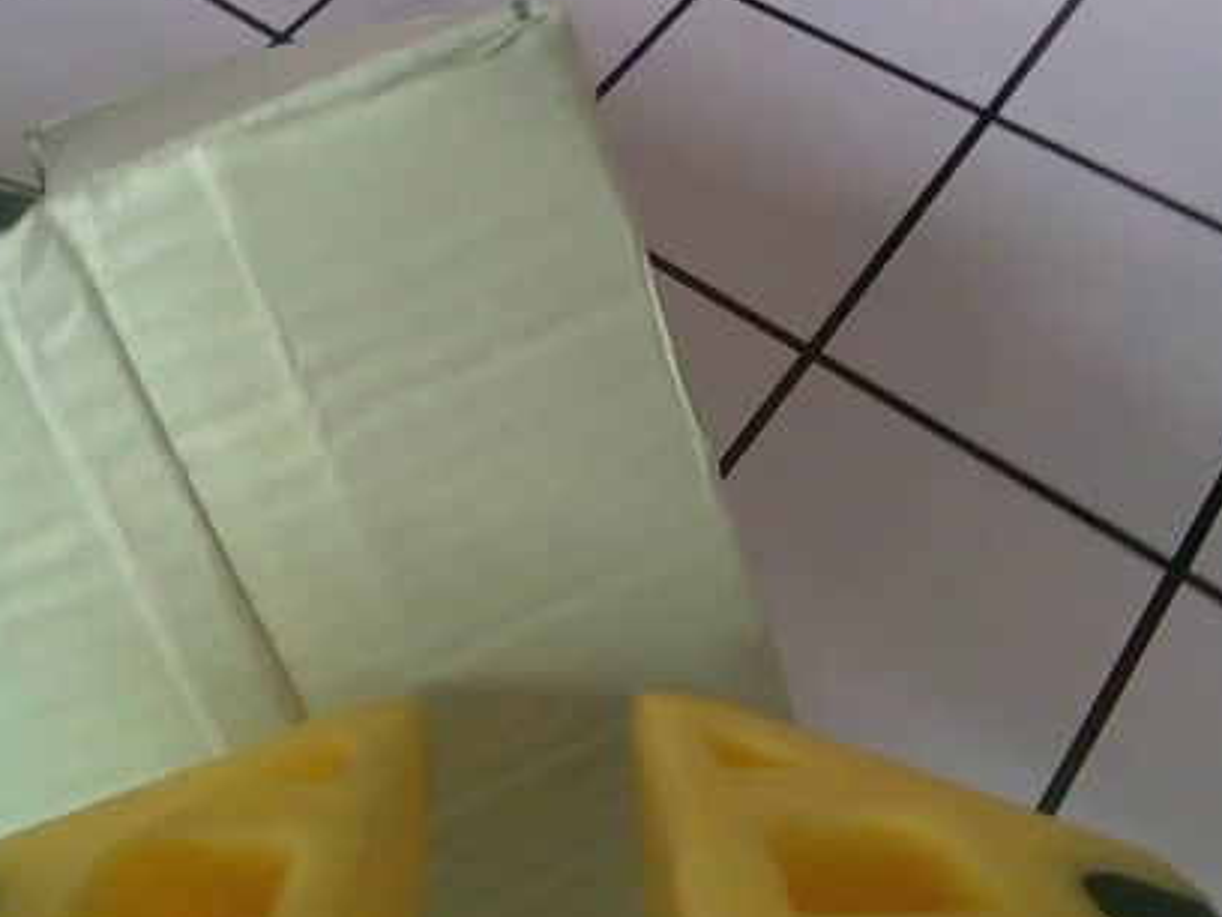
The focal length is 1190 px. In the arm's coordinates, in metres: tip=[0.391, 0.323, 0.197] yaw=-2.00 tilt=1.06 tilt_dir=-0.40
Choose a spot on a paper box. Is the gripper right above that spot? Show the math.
Paper box: at (298, 424)
Spot straight below the gripper: (525, 761)
Error right in the picture ≈ -0.015 m
Error up in the picture ≈ 0.019 m
Picture right, in the arm's axes = (cos(yaw), sin(yaw)) = (cos(-2.00), sin(-2.00)) = (-0.416, -0.909)
Picture up, in the arm's axes = (-sin(yaw), cos(yaw)) = (0.909, -0.416)
Move = error right · picture right + error up · picture up = -0.015 · (-0.416, -0.909) + 0.019 · (0.909, -0.416) = (0.024, 0.006) m
Goal = tip + move = (0.391, 0.323) + (0.024, 0.006) = (0.415, 0.329) m
Distance to move = √(0.024² + 0.006²) = 0.025 m
Lined up (within 0.02 m)? 0.025 ≥ 0.02, so no
